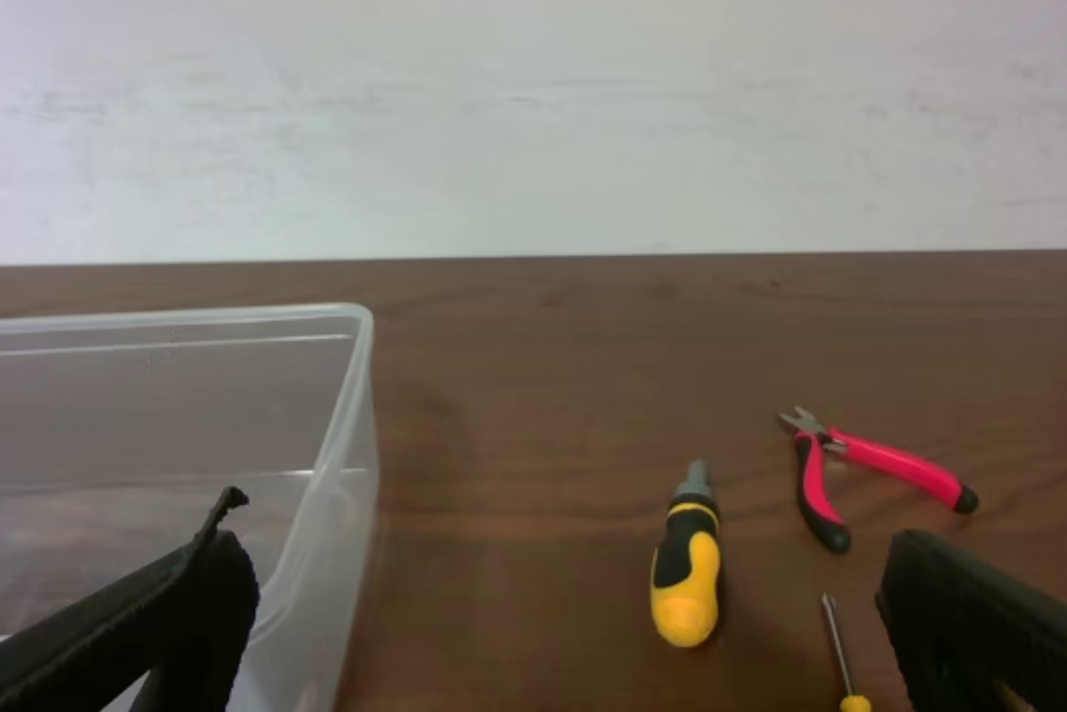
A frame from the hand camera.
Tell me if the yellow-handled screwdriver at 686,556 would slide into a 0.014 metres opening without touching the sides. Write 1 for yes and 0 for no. 0
